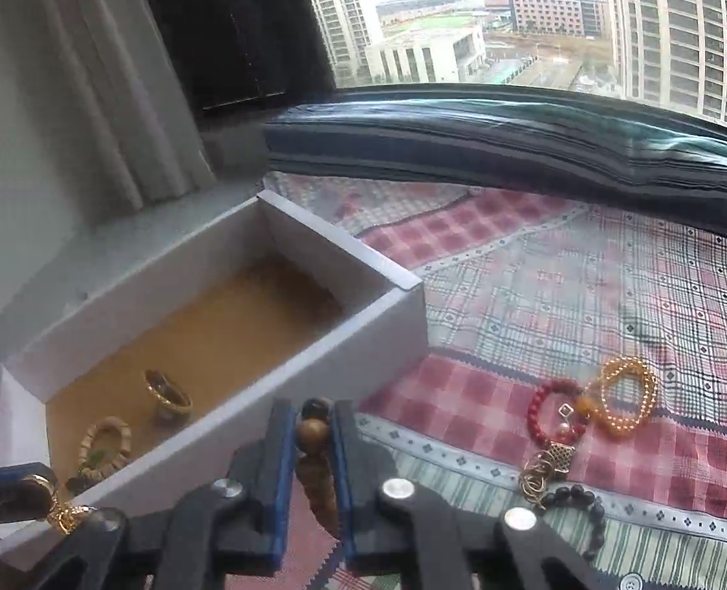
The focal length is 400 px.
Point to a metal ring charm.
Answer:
(544, 466)

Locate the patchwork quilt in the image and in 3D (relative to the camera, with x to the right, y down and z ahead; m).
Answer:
(641,298), at (0.341, 0.002, 0.399)

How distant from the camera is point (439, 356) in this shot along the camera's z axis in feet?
1.325

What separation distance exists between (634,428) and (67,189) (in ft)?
4.112

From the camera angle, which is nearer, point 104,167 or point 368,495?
point 368,495

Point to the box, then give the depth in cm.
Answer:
(343, 330), 32.6 cm

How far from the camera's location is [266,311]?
0.506 metres

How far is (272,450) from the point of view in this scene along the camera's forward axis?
0.307 ft

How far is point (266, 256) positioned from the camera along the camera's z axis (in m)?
0.592

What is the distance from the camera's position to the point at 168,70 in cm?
69.0

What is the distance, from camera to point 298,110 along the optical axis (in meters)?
0.771

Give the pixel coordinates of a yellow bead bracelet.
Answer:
(628, 395)

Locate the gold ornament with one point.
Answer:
[65, 518]

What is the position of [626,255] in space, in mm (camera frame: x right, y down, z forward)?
(362, -55, 456)

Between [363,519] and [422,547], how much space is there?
16mm

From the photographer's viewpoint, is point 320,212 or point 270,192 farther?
point 320,212

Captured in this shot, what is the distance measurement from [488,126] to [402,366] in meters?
0.413

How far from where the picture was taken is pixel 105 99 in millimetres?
712

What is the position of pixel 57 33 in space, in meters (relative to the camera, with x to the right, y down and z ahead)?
(-0.675, -0.626, 0.562)

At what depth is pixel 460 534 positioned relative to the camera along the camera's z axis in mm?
72

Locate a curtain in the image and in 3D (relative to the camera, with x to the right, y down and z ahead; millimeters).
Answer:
(91, 53), at (-598, -570, 628)

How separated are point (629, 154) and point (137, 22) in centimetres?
95.2

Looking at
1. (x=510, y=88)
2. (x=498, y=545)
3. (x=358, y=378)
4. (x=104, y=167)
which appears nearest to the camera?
(x=498, y=545)
